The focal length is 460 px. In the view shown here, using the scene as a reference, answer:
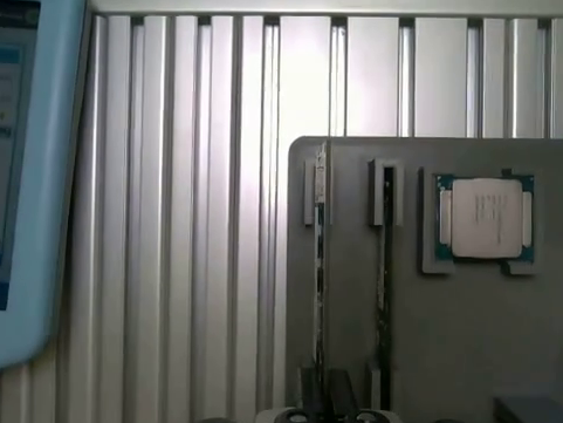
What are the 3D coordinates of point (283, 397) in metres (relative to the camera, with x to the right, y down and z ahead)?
(0.001, 0.108, 0.266)

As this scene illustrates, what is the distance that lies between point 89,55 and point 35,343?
166 millimetres

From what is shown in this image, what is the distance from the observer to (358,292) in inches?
10.18

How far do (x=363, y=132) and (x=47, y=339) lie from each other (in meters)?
0.21

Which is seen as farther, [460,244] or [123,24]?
[123,24]

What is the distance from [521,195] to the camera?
9.56 inches

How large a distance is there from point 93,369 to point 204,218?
0.11 metres

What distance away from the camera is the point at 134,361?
0.27 meters

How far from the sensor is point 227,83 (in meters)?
0.27

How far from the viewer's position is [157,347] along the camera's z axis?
0.27m

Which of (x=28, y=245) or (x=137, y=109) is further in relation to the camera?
(x=137, y=109)

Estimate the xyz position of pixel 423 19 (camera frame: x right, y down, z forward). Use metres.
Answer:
(0.083, -0.113, 0.268)

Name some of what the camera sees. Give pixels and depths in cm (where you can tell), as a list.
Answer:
- ram [318, 274]
- processor chip [486, 218]: 24.3 cm

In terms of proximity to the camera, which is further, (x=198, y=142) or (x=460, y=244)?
(x=198, y=142)

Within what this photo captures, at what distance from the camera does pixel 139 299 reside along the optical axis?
10.67 inches

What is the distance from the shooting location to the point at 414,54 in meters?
0.27

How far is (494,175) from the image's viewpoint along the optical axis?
0.26m

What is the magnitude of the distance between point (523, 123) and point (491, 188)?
52 mm
